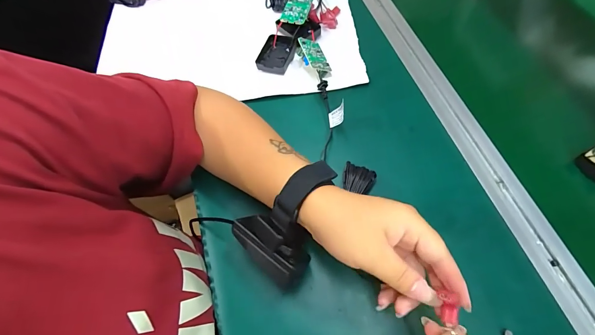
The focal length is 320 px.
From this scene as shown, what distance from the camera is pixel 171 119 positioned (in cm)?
29.4

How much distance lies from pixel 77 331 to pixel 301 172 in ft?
0.577

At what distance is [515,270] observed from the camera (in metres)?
0.294

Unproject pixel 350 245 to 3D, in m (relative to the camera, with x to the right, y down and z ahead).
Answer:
(0.040, 0.057, 0.236)

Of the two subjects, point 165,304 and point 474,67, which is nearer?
point 165,304

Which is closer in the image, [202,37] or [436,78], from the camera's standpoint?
[436,78]

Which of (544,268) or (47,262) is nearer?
(47,262)

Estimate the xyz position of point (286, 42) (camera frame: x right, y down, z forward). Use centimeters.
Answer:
(-1.5, -17.4, 43.8)

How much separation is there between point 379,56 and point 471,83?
2.613ft

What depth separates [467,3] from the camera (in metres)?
0.894

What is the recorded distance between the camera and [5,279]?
17.6cm

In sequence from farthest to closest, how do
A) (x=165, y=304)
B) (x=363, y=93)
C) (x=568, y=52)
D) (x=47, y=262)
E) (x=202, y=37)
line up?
(x=568, y=52) → (x=202, y=37) → (x=363, y=93) → (x=165, y=304) → (x=47, y=262)

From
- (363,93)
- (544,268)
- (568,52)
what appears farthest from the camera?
(568,52)

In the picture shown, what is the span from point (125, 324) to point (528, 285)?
335 millimetres

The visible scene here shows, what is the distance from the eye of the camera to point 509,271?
0.295m

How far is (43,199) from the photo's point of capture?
204 mm

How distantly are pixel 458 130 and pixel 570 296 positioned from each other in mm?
191

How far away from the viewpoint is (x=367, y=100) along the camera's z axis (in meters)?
0.395

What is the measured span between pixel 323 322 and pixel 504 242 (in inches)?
7.50

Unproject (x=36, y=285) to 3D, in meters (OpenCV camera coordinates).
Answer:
(-0.145, 0.065, 0.187)

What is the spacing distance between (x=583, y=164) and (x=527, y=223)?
9.9 centimetres

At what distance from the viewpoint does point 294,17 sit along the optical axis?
43.4 cm

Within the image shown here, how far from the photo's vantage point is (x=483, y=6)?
880mm
